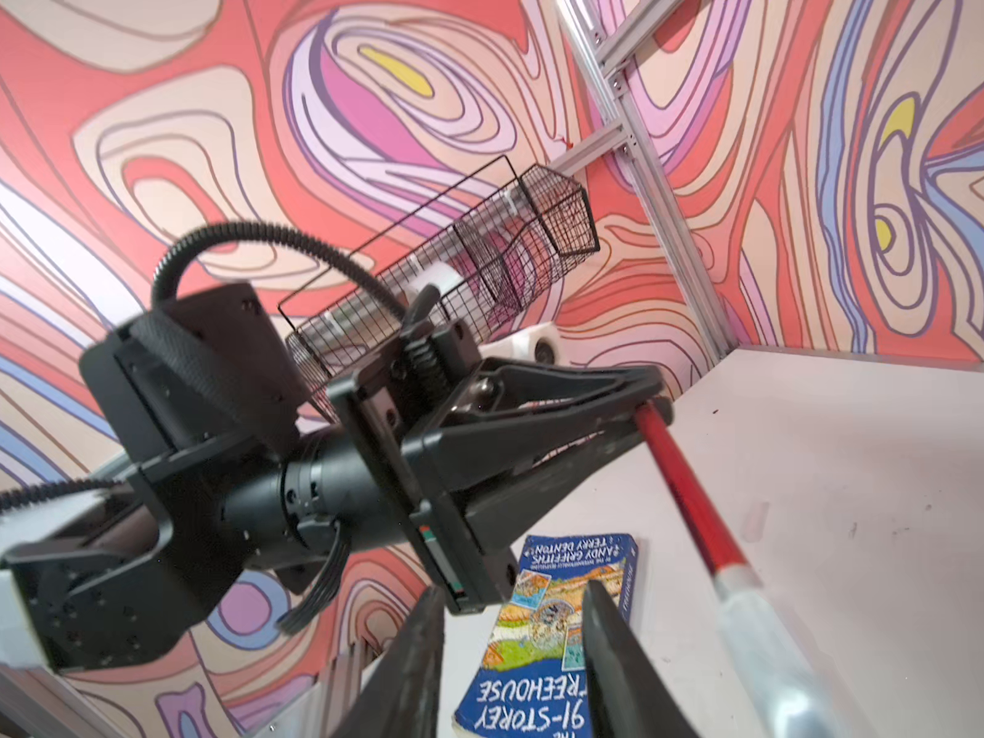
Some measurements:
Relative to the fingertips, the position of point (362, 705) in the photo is lower.
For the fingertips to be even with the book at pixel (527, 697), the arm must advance 0.136 m.
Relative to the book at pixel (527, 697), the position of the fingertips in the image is higher.
